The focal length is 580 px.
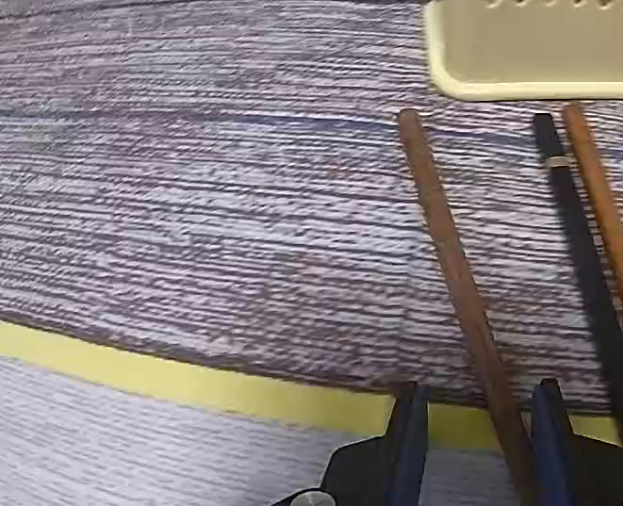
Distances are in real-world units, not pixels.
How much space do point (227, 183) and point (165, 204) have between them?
2.1 centimetres

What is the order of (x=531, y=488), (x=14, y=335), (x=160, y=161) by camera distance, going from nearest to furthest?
(x=531, y=488)
(x=14, y=335)
(x=160, y=161)

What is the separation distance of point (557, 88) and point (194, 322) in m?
0.134

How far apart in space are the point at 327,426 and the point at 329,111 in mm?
102

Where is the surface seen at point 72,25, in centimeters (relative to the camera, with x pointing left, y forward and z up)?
(12.4, 25.3, 10.7)

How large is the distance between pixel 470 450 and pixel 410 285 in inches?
1.78

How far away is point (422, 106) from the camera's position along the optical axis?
0.181 meters

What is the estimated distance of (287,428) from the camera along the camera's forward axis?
131 millimetres

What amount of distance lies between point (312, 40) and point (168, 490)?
0.532 ft

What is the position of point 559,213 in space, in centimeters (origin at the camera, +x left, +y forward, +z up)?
(-6.8, 15.0, 1.1)

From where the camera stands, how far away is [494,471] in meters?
0.116

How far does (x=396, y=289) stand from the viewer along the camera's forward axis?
14.6 centimetres

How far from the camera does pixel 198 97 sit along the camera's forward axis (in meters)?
0.202

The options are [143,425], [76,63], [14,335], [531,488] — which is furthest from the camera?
[76,63]

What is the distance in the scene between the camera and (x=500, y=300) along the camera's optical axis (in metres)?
0.139

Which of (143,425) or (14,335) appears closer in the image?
(143,425)

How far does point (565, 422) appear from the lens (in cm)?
9.3

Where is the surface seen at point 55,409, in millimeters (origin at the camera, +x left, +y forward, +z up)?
(72, 144, -41)

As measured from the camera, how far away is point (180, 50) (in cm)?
22.2

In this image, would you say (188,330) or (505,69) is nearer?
(188,330)

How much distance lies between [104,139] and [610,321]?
0.174 meters

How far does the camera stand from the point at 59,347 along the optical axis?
15.4cm
